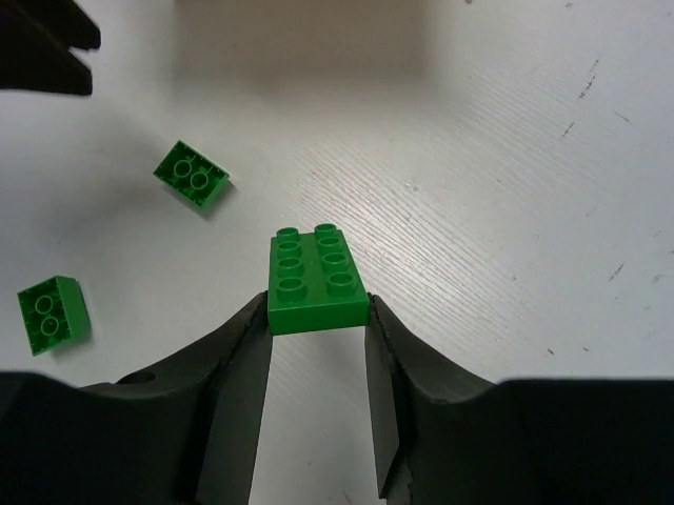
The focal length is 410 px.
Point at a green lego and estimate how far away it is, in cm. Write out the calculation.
Location: (55, 315)
Endpoints: (43, 282), (63, 342)
Size in the image = sqrt((63 - 43)^2 + (342 - 282)^2) = 63 px
Actual size ≈ 4.6 cm
Distance from the camera = focal length * actual size / size in the image = 410 * 4.6 / 63 = 29.9 cm
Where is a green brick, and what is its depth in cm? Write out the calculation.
Location: (185, 170)
Endpoints: (179, 193), (205, 157)
Size in the image = sqrt((205 - 179)^2 + (193 - 157)^2) = 44 px
Actual size ≈ 3.2 cm
Distance from the camera = focal length * actual size / size in the image = 410 * 3.2 / 44 = 29.8 cm
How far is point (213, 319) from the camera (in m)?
0.29
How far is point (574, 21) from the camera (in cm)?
30.3
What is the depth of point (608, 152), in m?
0.28
